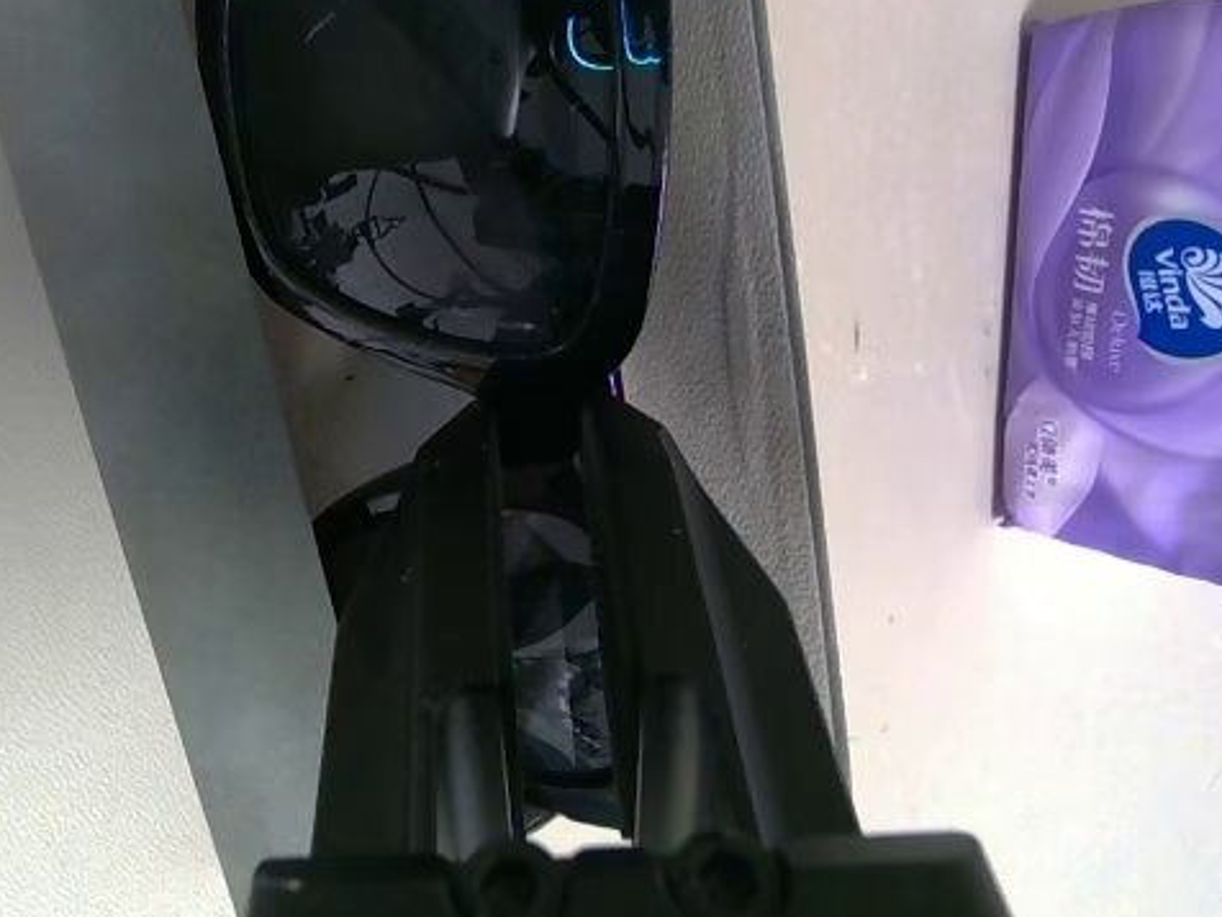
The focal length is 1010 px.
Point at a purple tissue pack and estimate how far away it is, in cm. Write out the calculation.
Position in the image: (1151, 445)
Endpoints: (1150, 6), (1150, 563)
Apparent span = 563 - 6 = 557 px
Physical span ≈ 11.3 cm
Distance from the camera = focal length · physical span / apparent span = 1010 · 11.3 / 557 = 20.5 cm
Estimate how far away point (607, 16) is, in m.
0.11
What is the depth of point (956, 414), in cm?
23.0
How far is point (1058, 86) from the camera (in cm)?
21.6
